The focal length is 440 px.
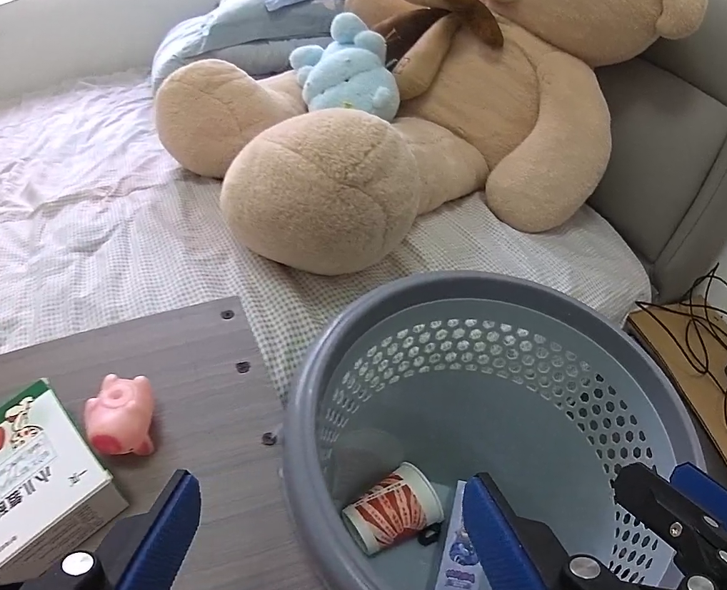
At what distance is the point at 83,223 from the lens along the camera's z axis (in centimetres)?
51.4

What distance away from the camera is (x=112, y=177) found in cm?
62.2

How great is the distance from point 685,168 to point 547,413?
24.32 inches

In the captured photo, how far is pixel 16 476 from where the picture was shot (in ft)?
0.455

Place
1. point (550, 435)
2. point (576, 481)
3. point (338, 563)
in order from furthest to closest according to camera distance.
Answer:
point (550, 435), point (576, 481), point (338, 563)

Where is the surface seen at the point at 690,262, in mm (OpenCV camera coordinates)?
(630, -90, 675)

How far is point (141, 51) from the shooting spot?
1.257m

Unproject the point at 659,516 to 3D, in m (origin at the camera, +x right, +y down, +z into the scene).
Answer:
(0.109, 0.073, 0.116)

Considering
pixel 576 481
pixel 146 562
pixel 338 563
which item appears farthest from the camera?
pixel 576 481

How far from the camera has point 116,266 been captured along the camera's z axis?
17.79 inches

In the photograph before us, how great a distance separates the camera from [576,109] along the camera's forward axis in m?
0.618

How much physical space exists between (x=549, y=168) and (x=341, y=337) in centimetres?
54.8

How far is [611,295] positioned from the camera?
61.1cm

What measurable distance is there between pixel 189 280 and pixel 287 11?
2.381ft

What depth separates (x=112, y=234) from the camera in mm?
503

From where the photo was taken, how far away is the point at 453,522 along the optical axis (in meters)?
0.375

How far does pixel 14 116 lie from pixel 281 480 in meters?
1.336

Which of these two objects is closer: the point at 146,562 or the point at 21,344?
the point at 146,562

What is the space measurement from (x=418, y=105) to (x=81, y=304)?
0.624m

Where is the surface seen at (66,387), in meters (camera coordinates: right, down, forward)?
(-0.176, 0.049, 0.213)

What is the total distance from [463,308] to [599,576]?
0.849 ft

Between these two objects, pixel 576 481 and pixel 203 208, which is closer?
pixel 576 481

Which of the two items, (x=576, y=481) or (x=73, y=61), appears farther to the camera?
(x=73, y=61)
